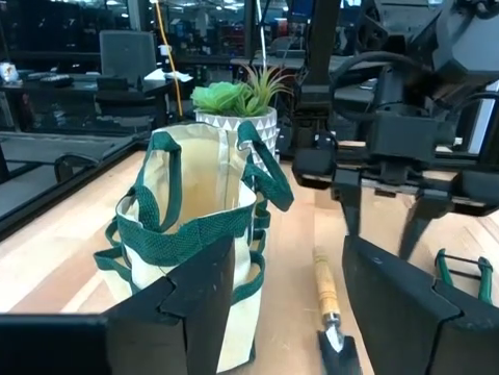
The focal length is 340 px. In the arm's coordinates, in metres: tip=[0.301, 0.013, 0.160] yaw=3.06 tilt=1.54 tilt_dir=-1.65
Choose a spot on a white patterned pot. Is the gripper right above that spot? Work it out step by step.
White patterned pot: pixel (264, 121)
Where the gripper would land: below the picture
Offset right in the picture: about 0.002 m
Offset up in the picture: about 0.429 m
Picture right, in the arm's axes = (cos(yaw), sin(yaw)) = (cos(3.06), sin(3.06)) = (-0.997, 0.082)
Picture up, in the arm's axes = (-sin(yaw), cos(yaw)) = (-0.082, -0.997)
Move = offset right * picture right + offset up * picture up = 0.002 * (-0.997, 0.082) + 0.429 * (-0.082, -0.997) = (-0.037, -0.428) m
New position = tip + move = (0.301, 0.013) + (-0.037, -0.428) = (0.264, -0.415) m
Distance to move = sqrt((-0.037)^2 + (-0.428)^2) = 0.430 m
Lined up (within 0.02 m)? 0.430 >= 0.02, so no
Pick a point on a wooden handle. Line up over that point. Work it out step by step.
Wooden handle: pixel (329, 302)
Where the gripper would land: below the picture
Offset right in the picture: about 0.067 m
Offset up in the picture: about 0.167 m
Picture right, in the arm's axes = (cos(yaw), sin(yaw)) = (cos(3.06), sin(3.06)) = (-0.997, 0.082)
Picture up, in the arm's axes = (-sin(yaw), cos(yaw)) = (-0.082, -0.997)
Move = offset right * picture right + offset up * picture up = 0.067 * (-0.997, 0.082) + 0.167 * (-0.082, -0.997) = (-0.080, -0.161) m
New position = tip + move = (0.301, 0.013) + (-0.080, -0.161) = (0.221, -0.148) m
Distance to move = sqrt((-0.080)^2 + (-0.161)^2) = 0.180 m
Lined up before moving (within 0.02 m)? 0.180 >= 0.02, so no
